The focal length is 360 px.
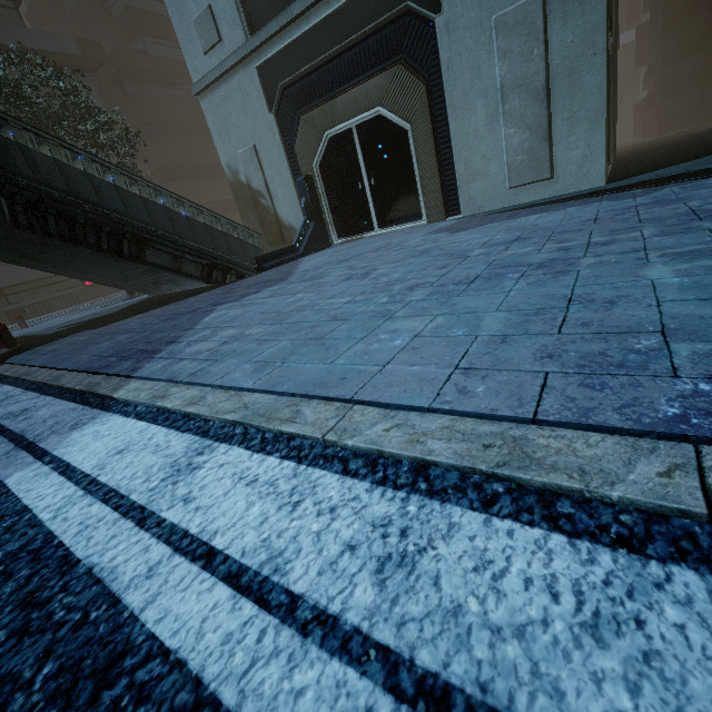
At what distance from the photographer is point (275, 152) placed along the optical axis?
12094 mm

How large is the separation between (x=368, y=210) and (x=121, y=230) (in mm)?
6929

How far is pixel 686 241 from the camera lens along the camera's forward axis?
2.72 metres

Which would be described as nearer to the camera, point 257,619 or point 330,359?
point 257,619

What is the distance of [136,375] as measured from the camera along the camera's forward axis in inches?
128

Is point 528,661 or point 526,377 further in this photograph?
point 526,377

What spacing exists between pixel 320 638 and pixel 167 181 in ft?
114

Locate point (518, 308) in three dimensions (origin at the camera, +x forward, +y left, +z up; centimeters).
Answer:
(234, -107, 31)

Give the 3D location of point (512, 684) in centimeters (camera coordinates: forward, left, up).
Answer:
(68, -30, -63)

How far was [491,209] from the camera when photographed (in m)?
9.31

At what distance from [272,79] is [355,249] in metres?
6.88

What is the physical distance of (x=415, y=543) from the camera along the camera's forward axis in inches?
40.1

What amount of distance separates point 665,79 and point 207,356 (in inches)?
2157

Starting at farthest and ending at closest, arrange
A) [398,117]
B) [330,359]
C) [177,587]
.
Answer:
[398,117] > [330,359] > [177,587]

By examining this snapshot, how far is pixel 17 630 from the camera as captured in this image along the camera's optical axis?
3.57ft

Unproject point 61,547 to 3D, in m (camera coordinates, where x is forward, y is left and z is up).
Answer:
(1.39, 1.15, -0.75)

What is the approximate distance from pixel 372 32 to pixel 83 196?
7.93 metres

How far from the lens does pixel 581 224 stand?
4441mm

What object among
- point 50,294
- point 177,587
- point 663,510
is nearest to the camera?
point 663,510

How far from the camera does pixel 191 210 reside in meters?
8.55

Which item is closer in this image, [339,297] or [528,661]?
[528,661]

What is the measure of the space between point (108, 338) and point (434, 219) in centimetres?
849

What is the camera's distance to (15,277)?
20109mm
